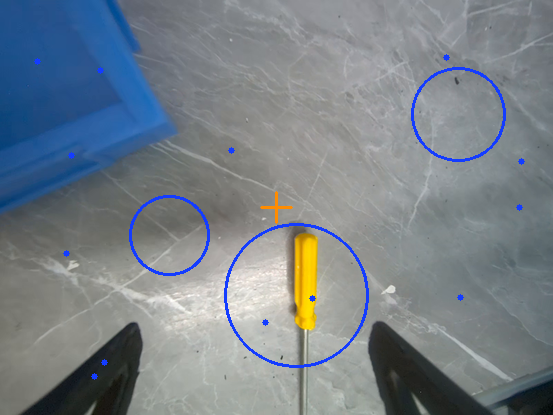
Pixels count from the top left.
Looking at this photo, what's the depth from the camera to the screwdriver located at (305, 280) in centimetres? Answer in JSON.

{"value_cm": 17}

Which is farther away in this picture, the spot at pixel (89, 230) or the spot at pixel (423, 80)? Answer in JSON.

{"value": "spot at pixel (423, 80)"}

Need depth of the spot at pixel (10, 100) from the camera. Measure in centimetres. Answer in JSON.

{"value_cm": 13}

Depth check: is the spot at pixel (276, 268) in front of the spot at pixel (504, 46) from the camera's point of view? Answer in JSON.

{"value": true}

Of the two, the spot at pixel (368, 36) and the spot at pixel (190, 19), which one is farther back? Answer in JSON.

{"value": "spot at pixel (368, 36)"}

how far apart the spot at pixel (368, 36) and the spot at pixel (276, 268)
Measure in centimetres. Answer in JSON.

{"value_cm": 19}

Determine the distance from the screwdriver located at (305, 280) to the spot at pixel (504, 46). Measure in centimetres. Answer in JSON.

{"value_cm": 26}

